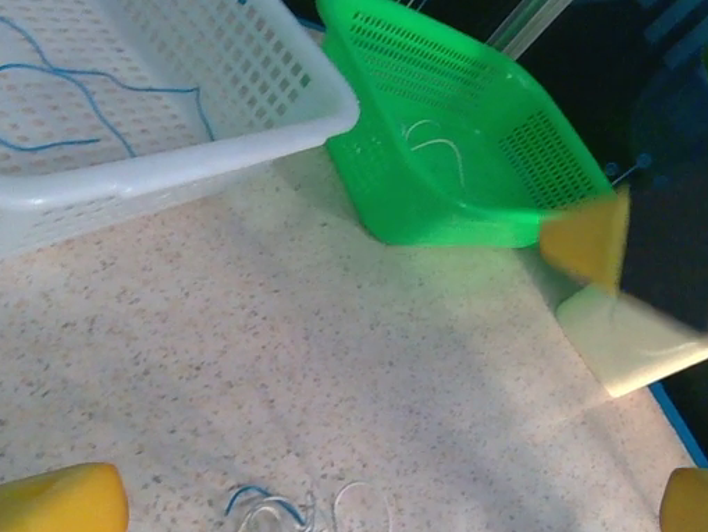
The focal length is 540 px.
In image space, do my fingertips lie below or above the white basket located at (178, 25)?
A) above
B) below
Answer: B)
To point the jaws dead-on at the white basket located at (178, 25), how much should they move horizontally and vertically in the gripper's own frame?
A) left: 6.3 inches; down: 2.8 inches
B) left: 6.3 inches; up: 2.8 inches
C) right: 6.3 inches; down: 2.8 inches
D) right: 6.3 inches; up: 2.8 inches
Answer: B)
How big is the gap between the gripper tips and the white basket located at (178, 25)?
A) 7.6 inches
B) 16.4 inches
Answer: B)
